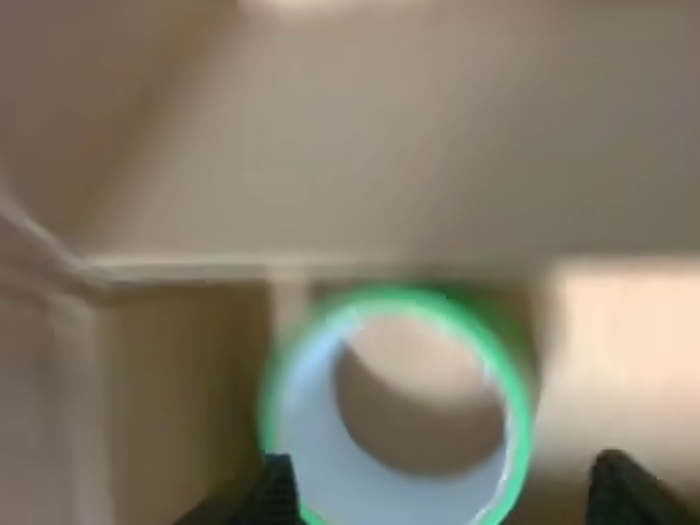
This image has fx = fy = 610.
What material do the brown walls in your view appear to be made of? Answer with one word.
Cardboard
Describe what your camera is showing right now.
I'm looking at a green-rimmed ring, apparently a roll of tape with a pale inside, in what looks like a brown cardboard box. Two dark gripper tips reach in from the bottom, one on each side of the ring. The image is quite blurry.
Where along the depth axis is the green roll seen at (399, 428), counting from the camera (m)? No need to be exact. Format: JSON
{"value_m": 0.25}
how much farther is the spot at pixel (458, 125) compared to the spot at pixel (411, 262)
In m, please. No need to be exact. Format: JSON
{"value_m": 0.03}
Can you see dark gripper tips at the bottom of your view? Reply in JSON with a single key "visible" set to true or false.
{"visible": true}
For the log: distance between the box walls seen at (168, 418) and the spot at pixel (411, 262) (m)? No need to be exact. Format: JSON
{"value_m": 0.10}
I'd like the distance from the camera to the box walls seen at (168, 418). In m, please. No need to be exact. Format: JSON
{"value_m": 0.19}
